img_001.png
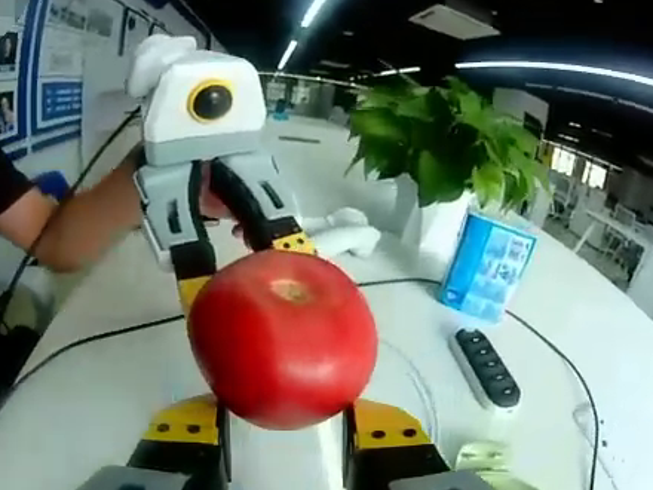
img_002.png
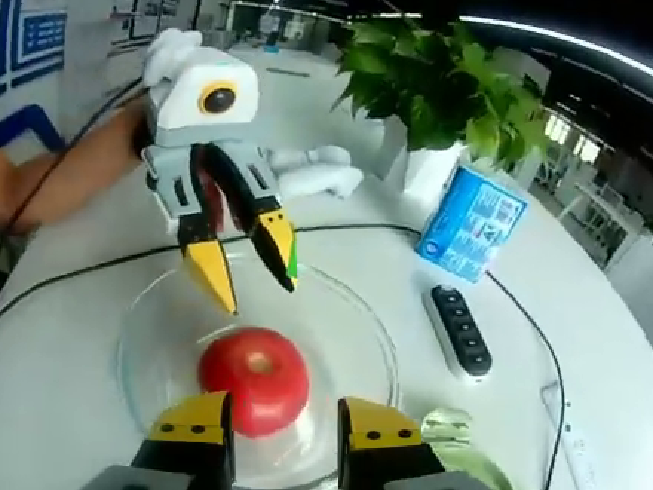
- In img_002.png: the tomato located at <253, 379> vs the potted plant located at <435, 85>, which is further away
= potted plant
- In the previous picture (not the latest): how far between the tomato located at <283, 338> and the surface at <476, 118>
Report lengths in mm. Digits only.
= 445
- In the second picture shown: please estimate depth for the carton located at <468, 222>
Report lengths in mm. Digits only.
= 356
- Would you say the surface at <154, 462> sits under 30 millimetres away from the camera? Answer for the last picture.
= nope
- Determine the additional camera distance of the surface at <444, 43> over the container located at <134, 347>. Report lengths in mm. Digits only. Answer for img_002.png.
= 178
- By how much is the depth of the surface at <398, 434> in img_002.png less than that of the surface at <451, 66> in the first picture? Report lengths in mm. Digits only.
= 4587
